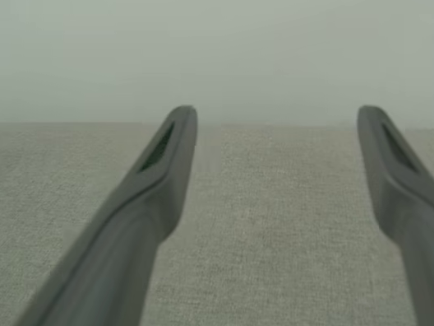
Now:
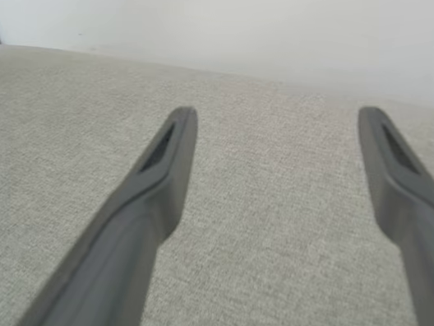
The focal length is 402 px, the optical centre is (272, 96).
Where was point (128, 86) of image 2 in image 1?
[11, 144]
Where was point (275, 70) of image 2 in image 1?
[147, 113]
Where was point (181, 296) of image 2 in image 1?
hidden
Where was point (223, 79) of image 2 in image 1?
[95, 127]
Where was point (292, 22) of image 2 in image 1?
[155, 72]
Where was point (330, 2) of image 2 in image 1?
[182, 53]
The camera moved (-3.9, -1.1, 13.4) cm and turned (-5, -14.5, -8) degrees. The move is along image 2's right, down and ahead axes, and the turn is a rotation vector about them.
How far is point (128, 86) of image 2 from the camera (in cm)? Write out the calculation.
Match in image 1: (11, 144)
Lens distortion: small
Corrected for the turn = (11, 144) rotated by (5, 14.5, 8) degrees = (137, 79)
Shift in x = 137 - 128 = 9 px, too small to triangulate
Estimated depth ≈ 39.1 cm
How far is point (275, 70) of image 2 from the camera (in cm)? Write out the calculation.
Match in image 1: (147, 113)
Lens distortion: small
Corrected for the turn = (147, 113) rotated by (5, 14.5, 8) degrees = (253, 68)
Shift in x = 253 - 275 = -22 px
Pixels from centre = 253 - 272 = -19 px
Depth = (focal length · move right - pixels from centre · move ahead) / shift = (402 · (-3.9) - (-19) · 13.4) / (-22) = (-1567.8 - (-254.6)) / (-22) = -1313.2 / (-22) = 59.7 cm
